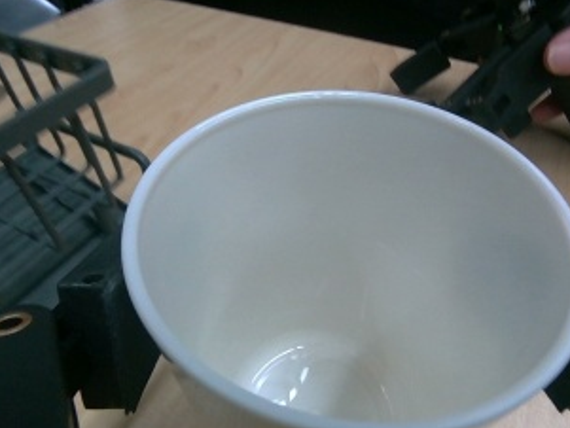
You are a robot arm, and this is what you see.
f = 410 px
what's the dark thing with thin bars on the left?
A wire rack or basket

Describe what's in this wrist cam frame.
A white cup seen from above fills much of the view over a light wood table, with a dark wire rack at the left, black gripper parts around it and someone's fingers at the upper right.

Determine whether the surface at 146,91 or the surface at 459,277 is closer to the camera.
the surface at 459,277

Compare the depth of the cup at pixel 356,266 and the surface at 156,421; which is closer to the camera?
the cup at pixel 356,266

How far are the cup at pixel 356,266 and the surface at 459,277 from each other in centimetres?
~2.8 cm

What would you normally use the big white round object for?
Holding drinks

